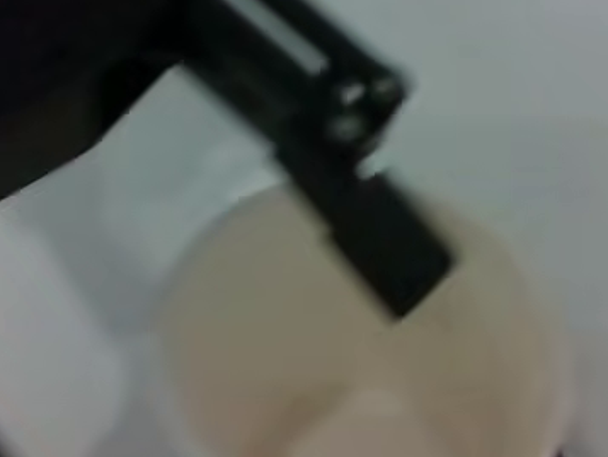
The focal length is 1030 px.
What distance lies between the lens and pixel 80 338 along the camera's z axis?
0.282 m

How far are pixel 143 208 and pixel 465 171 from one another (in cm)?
9.8

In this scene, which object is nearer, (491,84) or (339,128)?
(339,128)

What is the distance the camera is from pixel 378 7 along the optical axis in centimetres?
35.2

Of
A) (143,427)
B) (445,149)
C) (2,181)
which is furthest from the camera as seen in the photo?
(445,149)

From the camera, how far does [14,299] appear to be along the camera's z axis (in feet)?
0.949

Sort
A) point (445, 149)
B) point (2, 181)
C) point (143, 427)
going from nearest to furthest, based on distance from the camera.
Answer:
1. point (2, 181)
2. point (143, 427)
3. point (445, 149)

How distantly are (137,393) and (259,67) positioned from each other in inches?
5.30

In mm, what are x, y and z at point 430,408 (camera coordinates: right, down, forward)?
(31, 44, 254)

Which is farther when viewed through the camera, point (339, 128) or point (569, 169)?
point (569, 169)

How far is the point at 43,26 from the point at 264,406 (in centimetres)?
12.6

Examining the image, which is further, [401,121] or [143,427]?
[401,121]

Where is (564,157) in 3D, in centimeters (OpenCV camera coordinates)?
(8.0, -2.2, 31.6)

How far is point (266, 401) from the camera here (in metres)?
0.246

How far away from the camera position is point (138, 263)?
0.295 meters

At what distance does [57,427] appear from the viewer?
268 millimetres

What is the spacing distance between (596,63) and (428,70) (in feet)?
0.181

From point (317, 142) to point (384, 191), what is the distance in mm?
13

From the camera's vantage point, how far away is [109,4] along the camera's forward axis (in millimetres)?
149

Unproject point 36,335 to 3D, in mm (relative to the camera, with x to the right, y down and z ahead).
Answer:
(-73, 29, 283)

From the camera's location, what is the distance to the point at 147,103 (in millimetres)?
328

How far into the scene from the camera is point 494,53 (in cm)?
34.0

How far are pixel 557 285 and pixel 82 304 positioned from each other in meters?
0.133
